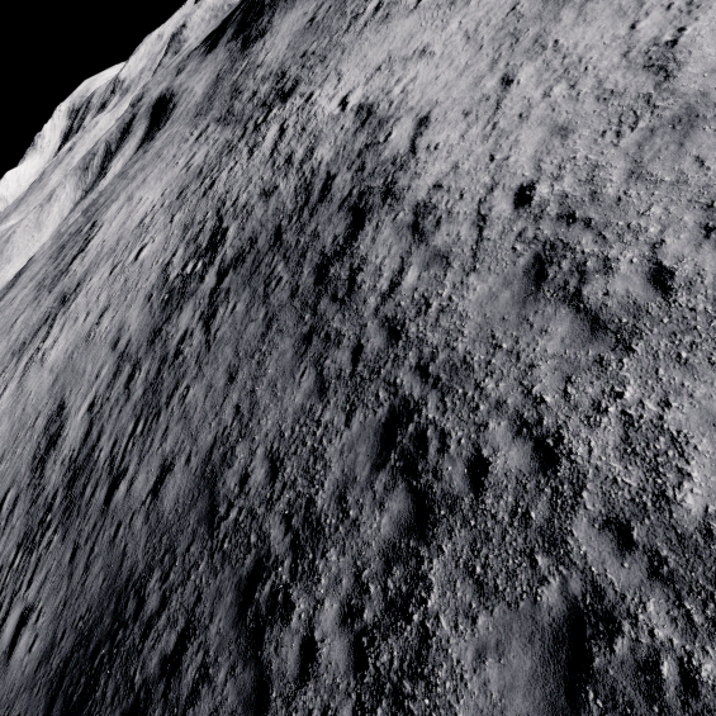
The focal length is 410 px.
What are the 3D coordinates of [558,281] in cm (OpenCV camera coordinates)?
(362, -137, 735)

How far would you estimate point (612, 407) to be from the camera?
5.75 m

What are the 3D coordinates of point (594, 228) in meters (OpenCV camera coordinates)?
(4.37, -2.38, 7.50)

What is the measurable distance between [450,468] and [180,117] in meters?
61.4

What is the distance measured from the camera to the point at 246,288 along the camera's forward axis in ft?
48.3

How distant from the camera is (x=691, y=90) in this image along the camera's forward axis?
26.5ft

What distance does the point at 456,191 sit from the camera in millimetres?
10490

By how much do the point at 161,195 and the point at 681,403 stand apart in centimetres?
3441

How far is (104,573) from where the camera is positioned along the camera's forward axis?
1174cm

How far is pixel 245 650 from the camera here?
742cm

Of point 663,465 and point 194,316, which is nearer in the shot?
point 663,465

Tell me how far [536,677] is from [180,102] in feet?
247

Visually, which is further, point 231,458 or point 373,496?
point 231,458

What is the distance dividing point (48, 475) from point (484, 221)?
20.1 m

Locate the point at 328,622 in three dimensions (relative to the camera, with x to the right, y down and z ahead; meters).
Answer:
(-0.48, 4.39, 6.69)

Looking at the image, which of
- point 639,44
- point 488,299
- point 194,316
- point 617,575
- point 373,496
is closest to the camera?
point 617,575

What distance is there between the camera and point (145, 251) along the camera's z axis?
24722 millimetres

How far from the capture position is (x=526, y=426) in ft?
20.7

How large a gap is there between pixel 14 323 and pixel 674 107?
44.8m

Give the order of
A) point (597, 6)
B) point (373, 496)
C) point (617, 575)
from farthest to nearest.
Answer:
point (597, 6) → point (373, 496) → point (617, 575)

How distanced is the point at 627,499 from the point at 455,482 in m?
2.34

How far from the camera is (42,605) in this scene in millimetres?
13274

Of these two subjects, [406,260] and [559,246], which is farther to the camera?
[406,260]
